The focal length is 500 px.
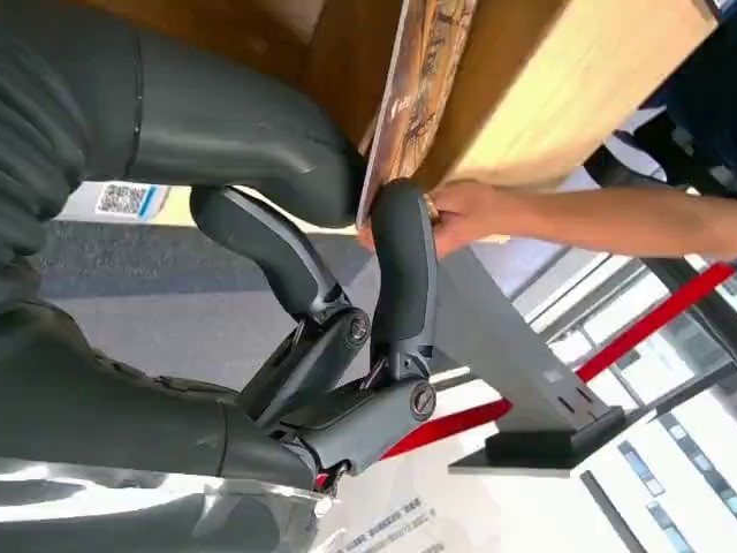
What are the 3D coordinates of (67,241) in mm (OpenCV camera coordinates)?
(-784, -91, 1312)

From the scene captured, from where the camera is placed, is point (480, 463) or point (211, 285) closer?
point (480, 463)

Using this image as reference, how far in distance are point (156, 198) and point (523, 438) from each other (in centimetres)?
105.3

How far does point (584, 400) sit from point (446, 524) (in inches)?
93.77

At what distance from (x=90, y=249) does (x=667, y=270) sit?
307.4 cm

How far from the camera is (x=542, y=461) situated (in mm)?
990

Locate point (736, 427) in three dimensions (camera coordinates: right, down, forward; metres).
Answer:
(2.309, 0.951, 3.026)

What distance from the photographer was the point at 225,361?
2260mm

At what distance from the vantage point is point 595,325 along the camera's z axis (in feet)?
13.43

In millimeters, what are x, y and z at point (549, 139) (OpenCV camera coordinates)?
(174, -131, 474)

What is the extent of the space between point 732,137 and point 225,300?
5.335 ft

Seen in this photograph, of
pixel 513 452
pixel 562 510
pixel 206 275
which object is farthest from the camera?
pixel 562 510

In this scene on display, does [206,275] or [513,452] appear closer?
[513,452]

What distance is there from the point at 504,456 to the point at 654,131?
77.2 centimetres

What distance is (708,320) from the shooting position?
110.90 inches

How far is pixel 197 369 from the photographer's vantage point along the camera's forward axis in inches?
86.06

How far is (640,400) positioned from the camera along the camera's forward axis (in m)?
3.36

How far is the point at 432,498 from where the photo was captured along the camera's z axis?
10.684 ft

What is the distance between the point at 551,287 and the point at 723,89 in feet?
9.45

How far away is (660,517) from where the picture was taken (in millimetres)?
3274

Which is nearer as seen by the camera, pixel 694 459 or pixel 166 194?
pixel 166 194

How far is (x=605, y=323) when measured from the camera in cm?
403.9

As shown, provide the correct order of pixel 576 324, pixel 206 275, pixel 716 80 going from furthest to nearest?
1. pixel 576 324
2. pixel 206 275
3. pixel 716 80
